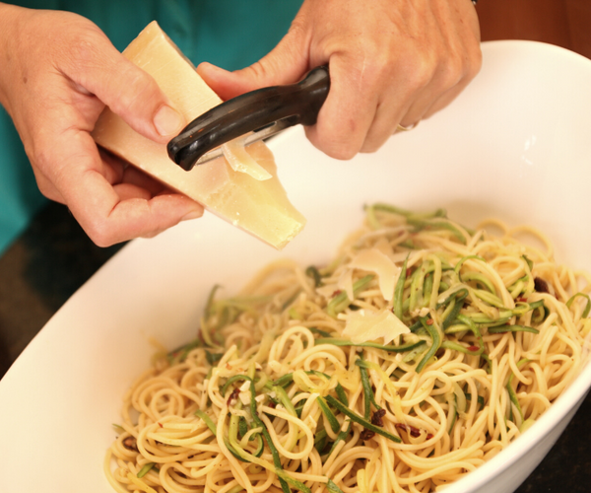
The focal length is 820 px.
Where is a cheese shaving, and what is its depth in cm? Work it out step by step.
Location: (373, 326)
Opposite edges: (345, 325), (409, 328)
Apparent size = sqrt((409 - 345)^2 + (328 - 325)^2) = 64 px
Physical size ≈ 3.8 cm
Depth = focal length * physical size / apparent size = 820 * 3.8 / 64 = 48.7 cm
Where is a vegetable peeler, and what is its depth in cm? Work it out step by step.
Location: (250, 117)
Opposite edges: (169, 153), (329, 84)
Apparent size = sqrt((329 - 169)^2 + (153 - 84)^2) = 174 px
Physical size ≈ 8.9 cm
Depth = focal length * physical size / apparent size = 820 * 8.9 / 174 = 41.9 cm
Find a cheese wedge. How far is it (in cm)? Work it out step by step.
Location: (211, 176)
Opposite edges: (124, 51), (284, 245)
Apparent size = sqrt((284 - 124)^2 + (245 - 51)^2) = 251 px
Physical size ≈ 14.0 cm
Depth = focal length * physical size / apparent size = 820 * 14.0 / 251 = 45.7 cm
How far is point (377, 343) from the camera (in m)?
0.48
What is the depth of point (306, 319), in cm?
54.6
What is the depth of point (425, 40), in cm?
46.3
